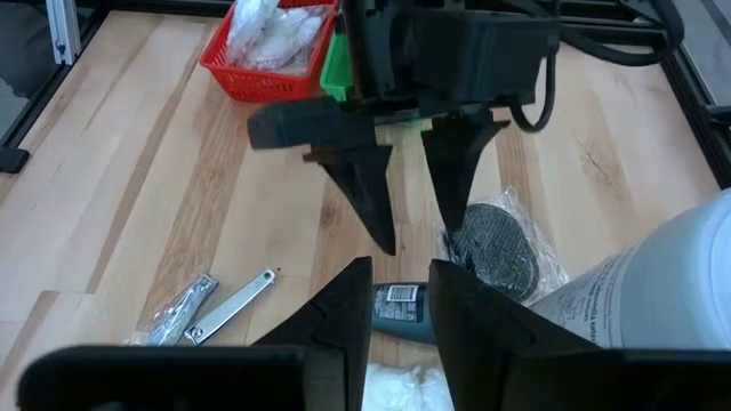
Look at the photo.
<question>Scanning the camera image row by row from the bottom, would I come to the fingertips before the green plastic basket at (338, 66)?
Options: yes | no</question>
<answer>yes</answer>
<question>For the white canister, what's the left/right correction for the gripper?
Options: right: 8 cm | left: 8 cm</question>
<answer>right: 8 cm</answer>
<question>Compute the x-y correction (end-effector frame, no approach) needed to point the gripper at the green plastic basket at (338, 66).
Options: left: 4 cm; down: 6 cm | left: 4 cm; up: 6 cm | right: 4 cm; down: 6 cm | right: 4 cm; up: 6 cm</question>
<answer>left: 4 cm; up: 6 cm</answer>
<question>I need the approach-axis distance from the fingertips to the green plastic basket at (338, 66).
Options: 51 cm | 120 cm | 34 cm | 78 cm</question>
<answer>34 cm</answer>
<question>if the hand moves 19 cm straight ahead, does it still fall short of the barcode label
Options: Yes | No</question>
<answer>No</answer>
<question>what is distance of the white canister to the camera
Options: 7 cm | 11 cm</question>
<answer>11 cm</answer>
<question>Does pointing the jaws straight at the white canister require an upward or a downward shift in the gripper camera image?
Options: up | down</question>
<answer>down</answer>
